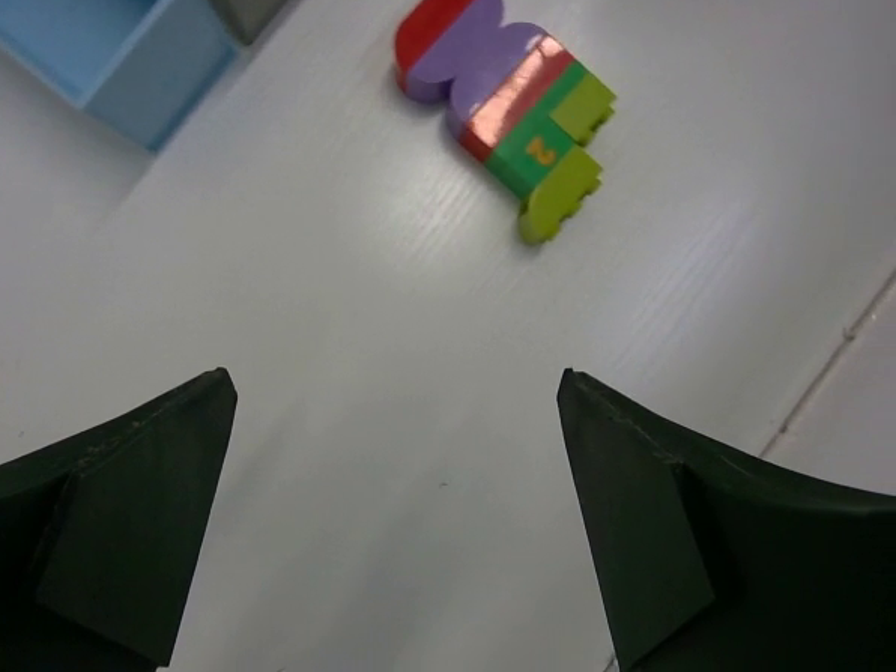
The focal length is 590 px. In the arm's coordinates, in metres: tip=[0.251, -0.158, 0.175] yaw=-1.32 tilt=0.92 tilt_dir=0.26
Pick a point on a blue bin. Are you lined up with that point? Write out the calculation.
Blue bin: pixel (116, 29)
Going straight down, the gripper lands at: (407, 360)
Gap right in the image ≈ -0.156 m
Gap up in the image ≈ 0.179 m
Image right, in the arm's axes = (cos(yaw), sin(yaw)) = (cos(-1.32), sin(-1.32)) = (0.248, -0.969)
Image up, in the arm's axes = (-sin(yaw), cos(yaw)) = (0.969, 0.248)
Move = gap right · image right + gap up · image up = -0.156 · (0.248, -0.969) + 0.179 · (0.969, 0.248) = (0.135, 0.196) m
Goal = tip + move = (0.251, -0.158) + (0.135, 0.196) = (0.386, 0.038) m
Length of the move = √(0.135² + 0.196²) = 0.238 m
Lined up (within 0.02 m)? 0.238 ≥ 0.02, so no
